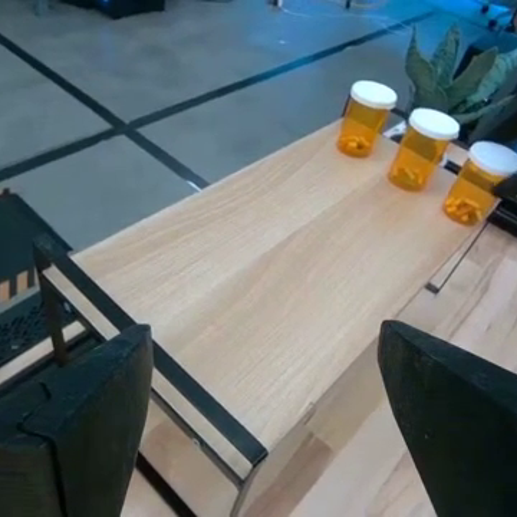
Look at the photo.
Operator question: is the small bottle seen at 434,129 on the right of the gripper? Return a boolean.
True

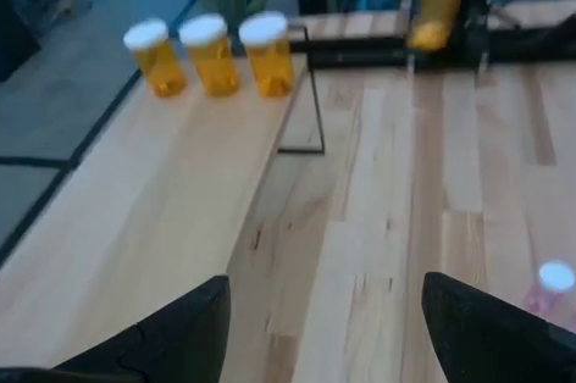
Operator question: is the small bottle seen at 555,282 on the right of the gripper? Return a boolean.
True

